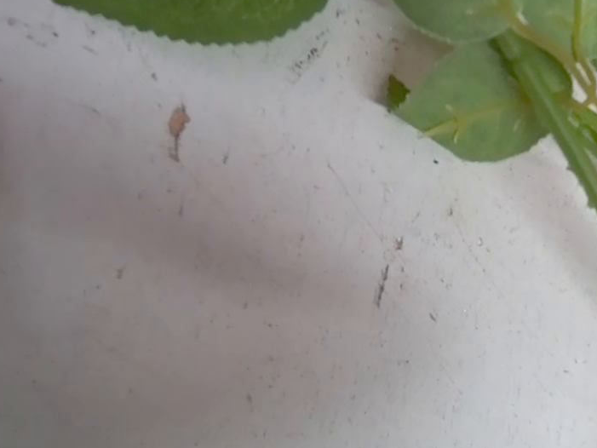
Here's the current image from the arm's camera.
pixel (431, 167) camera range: 15.0 cm
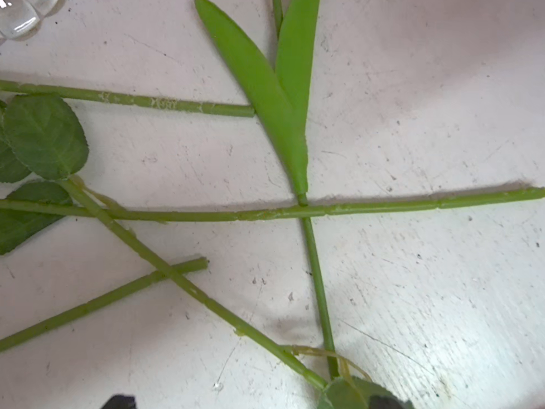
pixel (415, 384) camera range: 19.3 cm
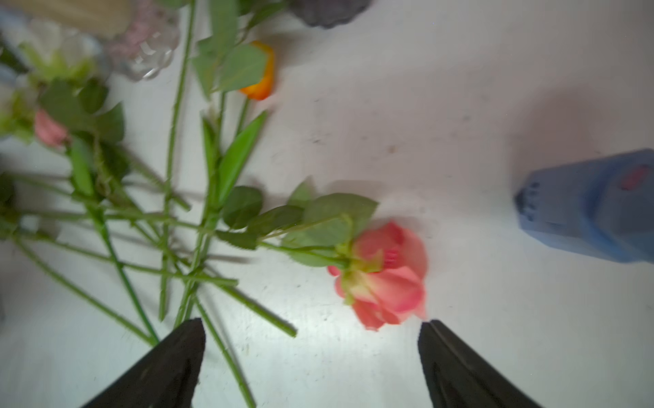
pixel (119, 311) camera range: 26.3 cm
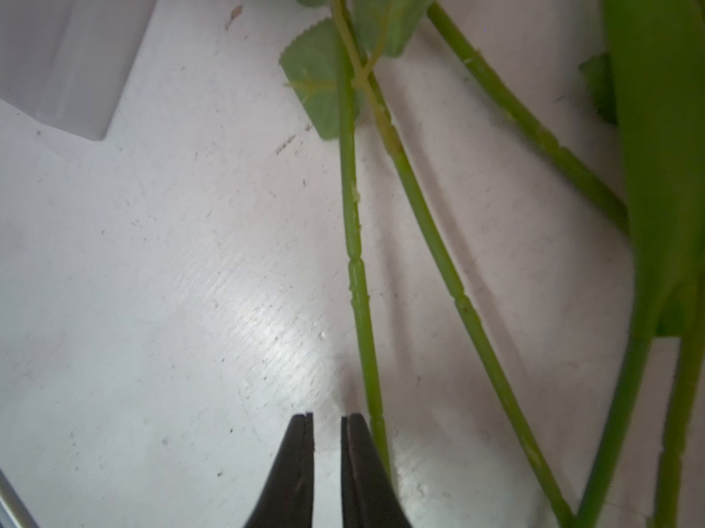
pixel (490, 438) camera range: 11.4 cm
